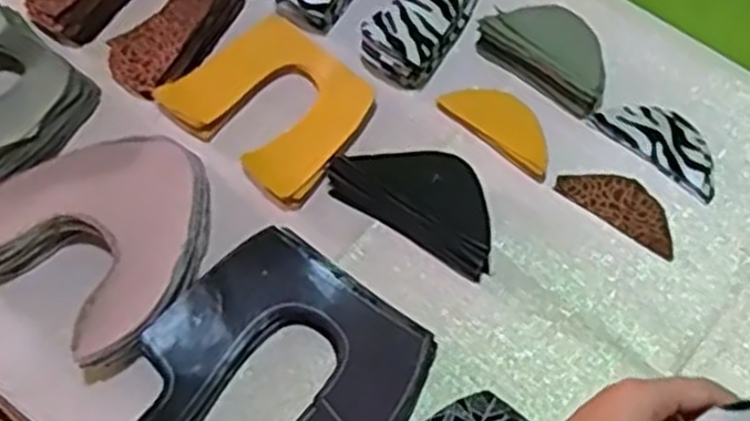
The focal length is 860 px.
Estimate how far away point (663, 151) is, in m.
0.699
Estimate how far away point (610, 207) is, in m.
0.681
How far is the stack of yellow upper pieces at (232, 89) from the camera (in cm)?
71.6
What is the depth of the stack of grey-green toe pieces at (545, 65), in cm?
72.1
